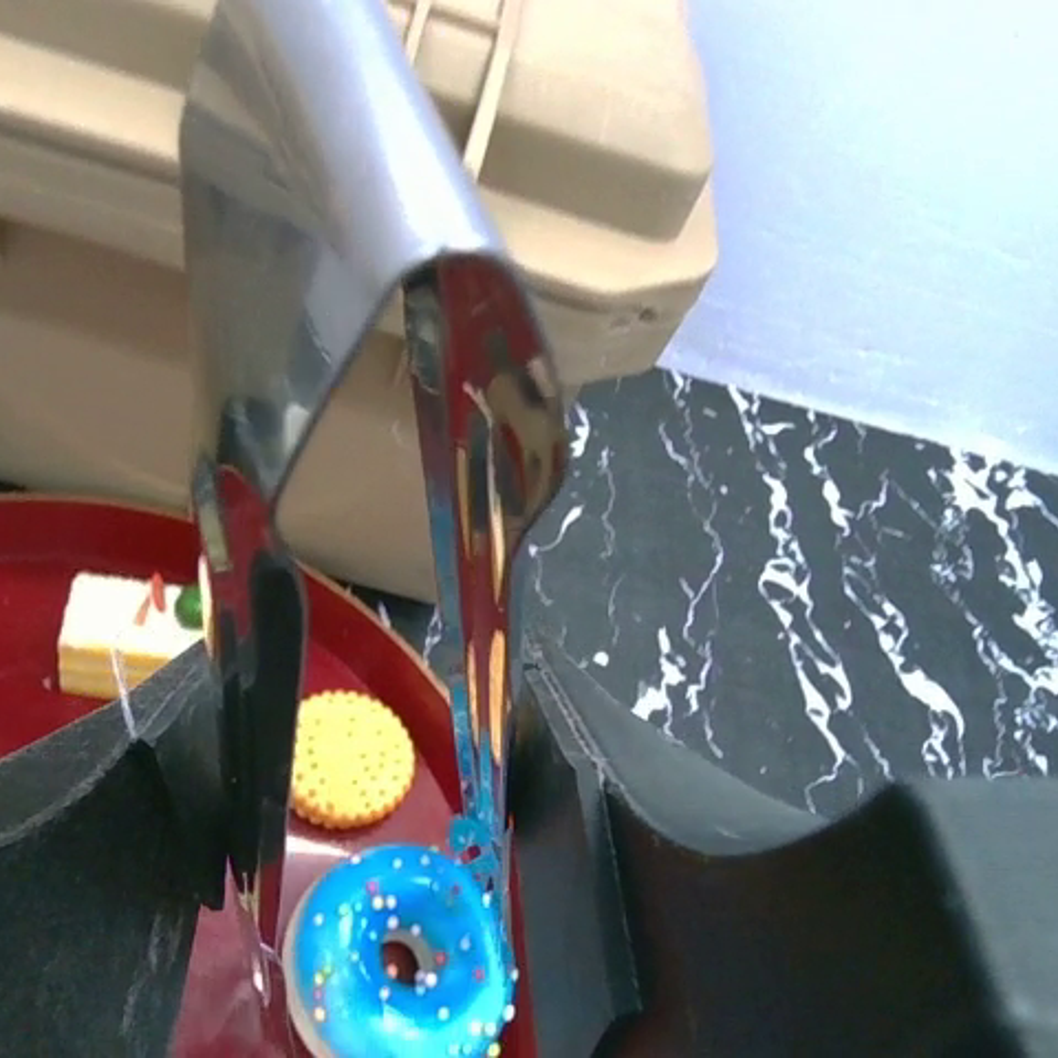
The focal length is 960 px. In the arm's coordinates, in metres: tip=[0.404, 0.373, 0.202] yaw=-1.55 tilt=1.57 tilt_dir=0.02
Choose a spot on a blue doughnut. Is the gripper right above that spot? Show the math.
Blue doughnut: at (395, 893)
Going straight down, the gripper lands at: (370, 651)
Gap right in the picture ≈ 0.034 m
Gap up in the picture ≈ 0.016 m (as if seen from straight overhead; perspective puts the point's pixel below the landing spot)
Picture right, in the arm's axes = (cos(yaw), sin(yaw)) = (cos(-1.55), sin(-1.55)) = (0.021, -1.000)
Picture up, in the arm's axes = (-sin(yaw), cos(yaw)) = (1.000, 0.021)
Move = gap right × picture right + gap up × picture up = 0.034 × (0.021, -1.000) + 0.016 × (1.000, 0.021) = (0.017, -0.034) m
Goal = tip + move = (0.404, 0.373) + (0.017, -0.034) = (0.421, 0.339) m
Distance to move = √(0.017² + (-0.034)²) = 0.038 m
Lined up (within 0.02 m)? 0.038 ≥ 0.02, so no
